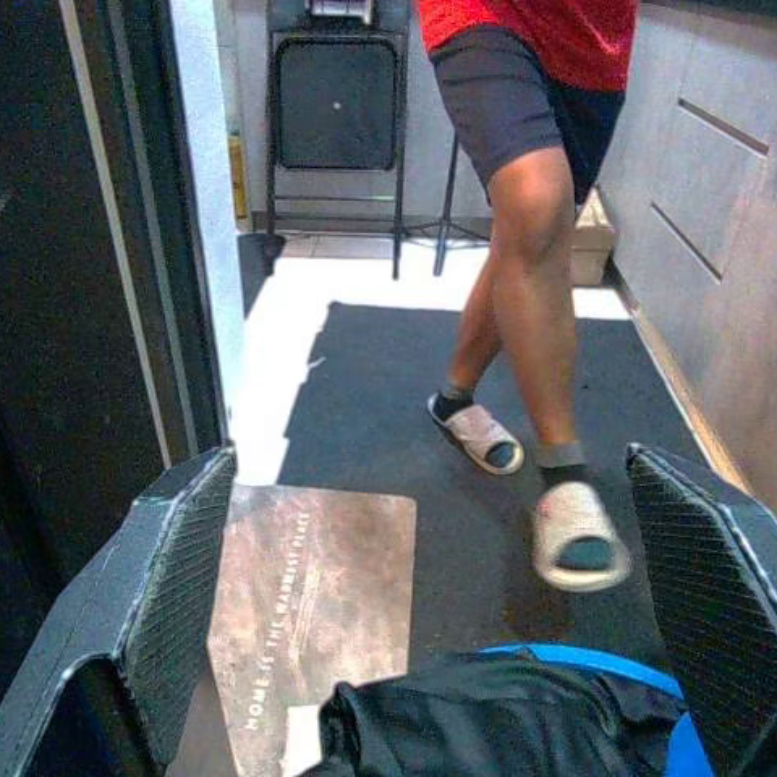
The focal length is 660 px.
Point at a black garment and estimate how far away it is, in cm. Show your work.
Pixel: (509, 112)
Edge pixels: (480, 178), (541, 65)
Apparent size = √((541 − 480)² + (178 − 65)²) = 128 px
Physical size ≈ 17.4 cm
Depth = focal length × physical size ÷ apparent size = 660 × 17.4 ÷ 128 = 89.7 cm
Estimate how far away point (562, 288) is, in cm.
90.2
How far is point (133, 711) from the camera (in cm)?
7.1
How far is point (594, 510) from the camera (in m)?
1.01
